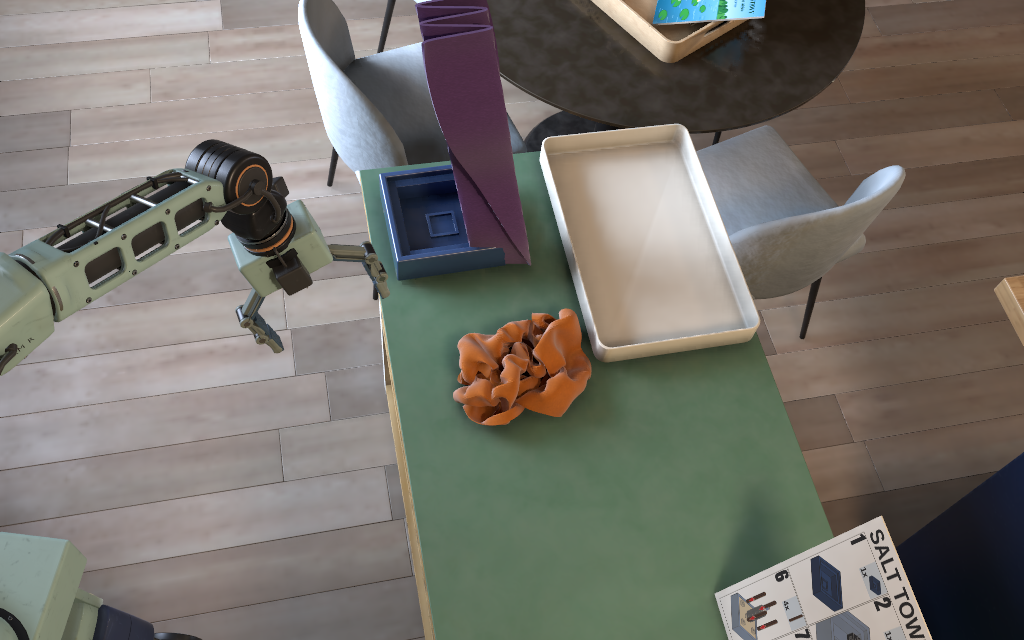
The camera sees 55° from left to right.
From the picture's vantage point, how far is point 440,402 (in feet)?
5.090

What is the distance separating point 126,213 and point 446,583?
731mm

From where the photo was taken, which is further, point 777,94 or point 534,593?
point 777,94

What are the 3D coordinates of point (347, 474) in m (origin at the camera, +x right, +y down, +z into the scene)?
(-0.400, 0.376, 2.383)

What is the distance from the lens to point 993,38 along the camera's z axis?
11.100 ft

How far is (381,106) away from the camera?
2.360 m

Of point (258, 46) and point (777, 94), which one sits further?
point (258, 46)

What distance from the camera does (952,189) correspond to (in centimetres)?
301.4

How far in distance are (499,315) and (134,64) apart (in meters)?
1.933

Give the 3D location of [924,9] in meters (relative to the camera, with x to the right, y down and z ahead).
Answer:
(1.445, -1.087, 3.431)

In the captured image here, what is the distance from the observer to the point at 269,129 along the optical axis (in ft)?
9.560

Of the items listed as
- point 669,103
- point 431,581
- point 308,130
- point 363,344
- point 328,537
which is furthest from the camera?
point 308,130

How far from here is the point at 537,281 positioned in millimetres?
1684

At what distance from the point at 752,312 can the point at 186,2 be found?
2327mm

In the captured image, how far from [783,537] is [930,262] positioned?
167.5 centimetres

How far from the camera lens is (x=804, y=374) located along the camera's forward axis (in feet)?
8.637

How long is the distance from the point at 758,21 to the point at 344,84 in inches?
37.32

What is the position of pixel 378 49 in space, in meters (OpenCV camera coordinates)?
(-0.406, -0.822, 2.979)

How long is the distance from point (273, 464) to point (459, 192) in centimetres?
110.7

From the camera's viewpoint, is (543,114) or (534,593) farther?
(543,114)

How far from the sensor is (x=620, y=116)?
2.043 metres

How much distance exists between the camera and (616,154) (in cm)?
184.0

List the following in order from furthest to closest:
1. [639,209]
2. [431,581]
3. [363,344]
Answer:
[363,344] → [639,209] → [431,581]
